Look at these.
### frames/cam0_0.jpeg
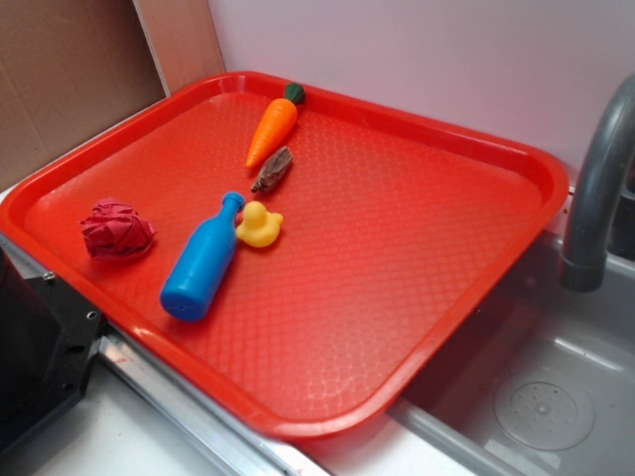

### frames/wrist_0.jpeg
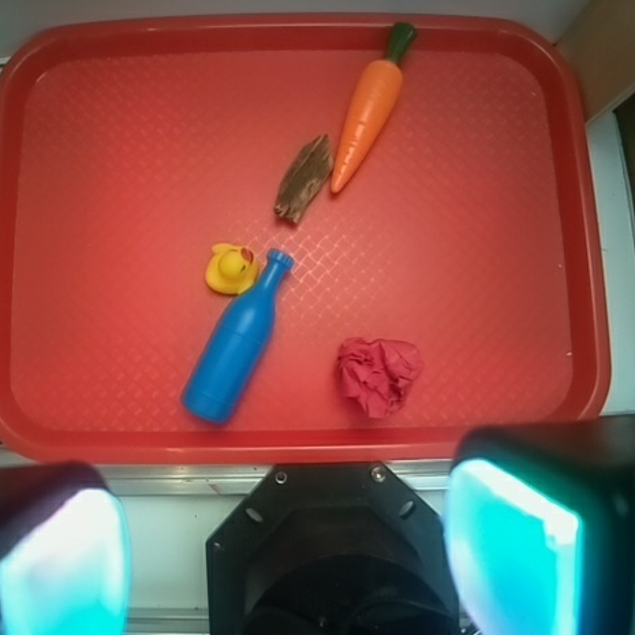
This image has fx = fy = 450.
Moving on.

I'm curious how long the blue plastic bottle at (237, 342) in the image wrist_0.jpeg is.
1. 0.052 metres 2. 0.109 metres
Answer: 2
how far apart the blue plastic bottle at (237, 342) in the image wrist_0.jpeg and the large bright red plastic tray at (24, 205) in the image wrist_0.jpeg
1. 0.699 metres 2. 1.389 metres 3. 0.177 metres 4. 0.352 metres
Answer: 3
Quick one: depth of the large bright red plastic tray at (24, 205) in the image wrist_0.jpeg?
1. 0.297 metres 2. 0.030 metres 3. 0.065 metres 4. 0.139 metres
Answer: 1
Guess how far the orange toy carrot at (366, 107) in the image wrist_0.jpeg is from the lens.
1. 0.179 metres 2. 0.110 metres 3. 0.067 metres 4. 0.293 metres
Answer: 4
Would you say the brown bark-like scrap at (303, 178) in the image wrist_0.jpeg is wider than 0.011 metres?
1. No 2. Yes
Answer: 2
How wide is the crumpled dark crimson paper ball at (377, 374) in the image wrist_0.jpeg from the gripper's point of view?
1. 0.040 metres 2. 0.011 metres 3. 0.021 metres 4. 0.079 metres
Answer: 1
